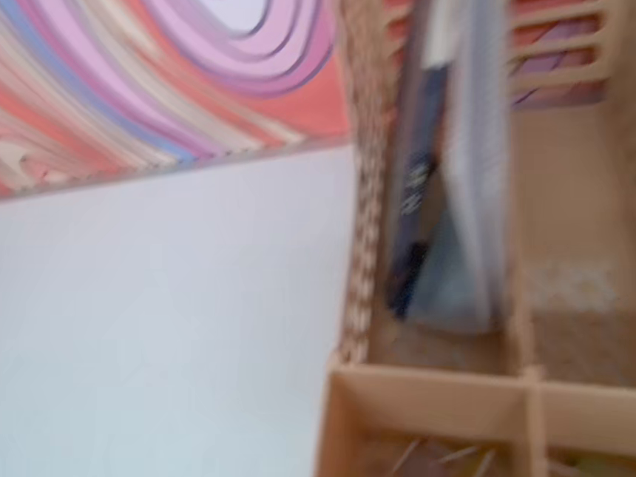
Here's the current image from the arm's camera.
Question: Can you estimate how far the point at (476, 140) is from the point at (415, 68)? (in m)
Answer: 0.069

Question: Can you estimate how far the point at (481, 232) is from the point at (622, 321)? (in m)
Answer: 0.172

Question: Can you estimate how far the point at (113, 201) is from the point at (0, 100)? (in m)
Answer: 0.154

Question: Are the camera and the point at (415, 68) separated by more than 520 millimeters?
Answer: no

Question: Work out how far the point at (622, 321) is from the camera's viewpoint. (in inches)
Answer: 12.4

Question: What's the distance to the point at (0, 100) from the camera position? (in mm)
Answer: 475

